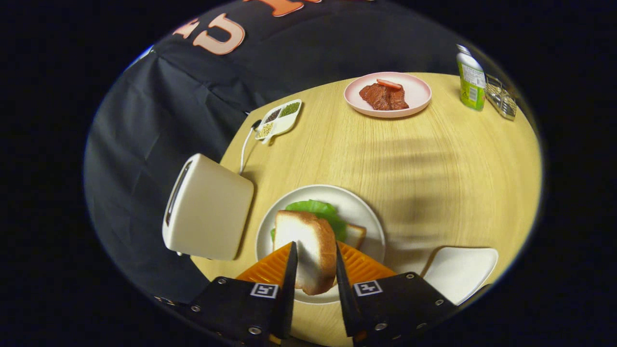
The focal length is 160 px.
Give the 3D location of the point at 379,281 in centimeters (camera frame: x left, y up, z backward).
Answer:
(-3.7, -6.4, -6.4)

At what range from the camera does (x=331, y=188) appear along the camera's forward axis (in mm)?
219

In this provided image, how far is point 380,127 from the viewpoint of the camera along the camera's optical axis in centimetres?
26.2

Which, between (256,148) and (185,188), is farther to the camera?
(256,148)

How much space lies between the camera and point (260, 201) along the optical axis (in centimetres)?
32.5

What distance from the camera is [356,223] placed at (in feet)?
0.645

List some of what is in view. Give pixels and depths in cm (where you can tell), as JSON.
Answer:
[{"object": "wooden table", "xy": [434, 159], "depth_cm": 18.3}, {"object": "leafy greens", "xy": [320, 212], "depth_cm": 20.2}, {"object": "divided seed dish", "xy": [279, 119], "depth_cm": 42.8}, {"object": "green bottle", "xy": [471, 79]}, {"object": "cream toaster", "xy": [207, 207], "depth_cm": 23.3}, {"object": "wire rack", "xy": [501, 99]}]

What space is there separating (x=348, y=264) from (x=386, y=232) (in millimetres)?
114

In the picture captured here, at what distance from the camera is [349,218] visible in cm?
20.5

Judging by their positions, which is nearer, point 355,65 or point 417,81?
point 417,81

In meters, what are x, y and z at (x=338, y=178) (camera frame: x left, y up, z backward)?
(-0.042, 0.003, -0.260)

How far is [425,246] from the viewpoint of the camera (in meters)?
0.144

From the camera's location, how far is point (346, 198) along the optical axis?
21.0 centimetres

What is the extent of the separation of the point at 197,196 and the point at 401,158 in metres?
0.342

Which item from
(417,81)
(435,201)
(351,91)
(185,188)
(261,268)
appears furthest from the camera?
(351,91)

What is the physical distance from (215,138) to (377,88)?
96.0cm

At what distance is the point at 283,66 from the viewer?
496 millimetres

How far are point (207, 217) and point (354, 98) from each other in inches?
16.79
